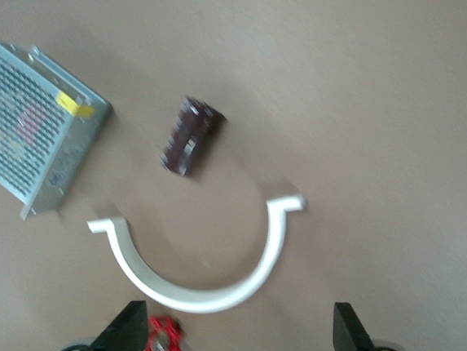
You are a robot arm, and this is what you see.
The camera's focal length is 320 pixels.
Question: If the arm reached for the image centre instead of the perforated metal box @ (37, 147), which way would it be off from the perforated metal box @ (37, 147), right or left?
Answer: right

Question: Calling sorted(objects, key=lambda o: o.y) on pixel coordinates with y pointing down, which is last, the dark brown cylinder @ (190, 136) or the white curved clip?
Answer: the white curved clip

